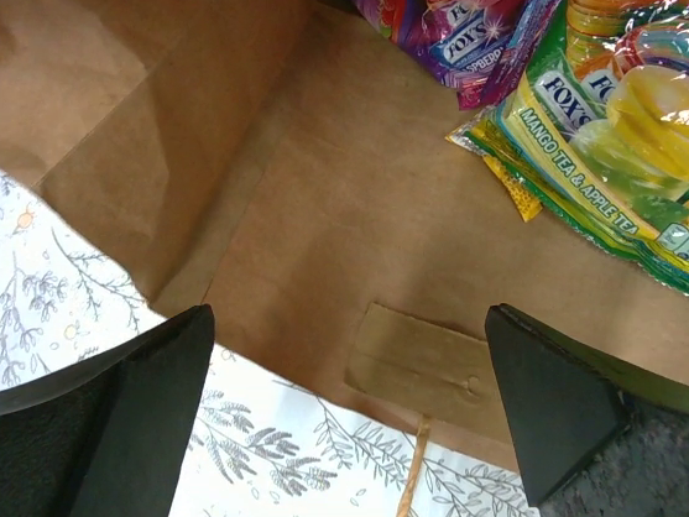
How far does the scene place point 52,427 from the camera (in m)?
0.072

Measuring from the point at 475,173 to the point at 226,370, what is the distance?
16.7 centimetres

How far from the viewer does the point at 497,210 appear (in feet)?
0.785

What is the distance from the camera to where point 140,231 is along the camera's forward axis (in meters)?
0.160

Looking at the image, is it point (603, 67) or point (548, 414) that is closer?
point (548, 414)

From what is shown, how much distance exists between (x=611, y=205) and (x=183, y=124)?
0.175 metres

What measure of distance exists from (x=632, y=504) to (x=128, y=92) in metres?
0.162

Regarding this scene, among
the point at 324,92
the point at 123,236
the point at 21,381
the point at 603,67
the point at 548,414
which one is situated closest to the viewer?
the point at 548,414

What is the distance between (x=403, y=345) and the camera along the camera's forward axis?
21.9 cm

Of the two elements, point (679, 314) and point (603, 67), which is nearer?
point (603, 67)

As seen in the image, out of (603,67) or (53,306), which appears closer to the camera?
(603,67)

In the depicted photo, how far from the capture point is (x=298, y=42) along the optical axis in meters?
0.279

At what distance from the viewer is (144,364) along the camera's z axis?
0.336 ft

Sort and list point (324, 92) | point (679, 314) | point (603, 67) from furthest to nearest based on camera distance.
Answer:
point (324, 92) > point (679, 314) > point (603, 67)

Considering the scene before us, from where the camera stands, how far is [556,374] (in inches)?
3.94

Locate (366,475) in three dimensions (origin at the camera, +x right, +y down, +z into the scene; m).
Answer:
(0.010, 0.102, 0.227)

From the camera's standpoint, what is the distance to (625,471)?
74mm

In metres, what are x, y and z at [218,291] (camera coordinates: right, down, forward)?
(-0.050, 0.013, 0.192)

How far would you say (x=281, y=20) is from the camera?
0.815 feet

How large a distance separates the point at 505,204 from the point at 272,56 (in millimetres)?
139

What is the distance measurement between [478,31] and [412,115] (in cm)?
5.2

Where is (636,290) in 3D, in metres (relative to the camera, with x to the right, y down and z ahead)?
(0.131, 0.014, 0.214)

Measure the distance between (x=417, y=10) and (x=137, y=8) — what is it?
0.498ft
